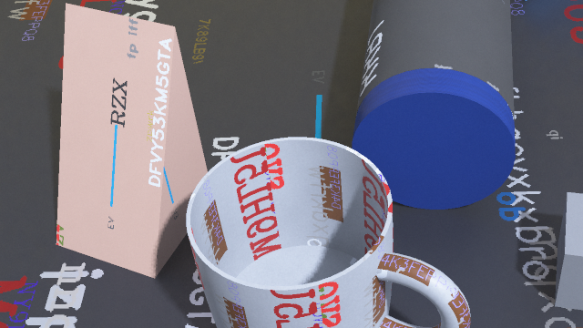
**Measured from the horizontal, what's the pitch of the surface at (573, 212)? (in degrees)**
0

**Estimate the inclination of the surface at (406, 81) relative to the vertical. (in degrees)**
72

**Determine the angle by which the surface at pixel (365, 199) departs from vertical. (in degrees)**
1

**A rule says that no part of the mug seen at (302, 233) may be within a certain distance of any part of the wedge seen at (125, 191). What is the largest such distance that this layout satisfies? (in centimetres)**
3.4

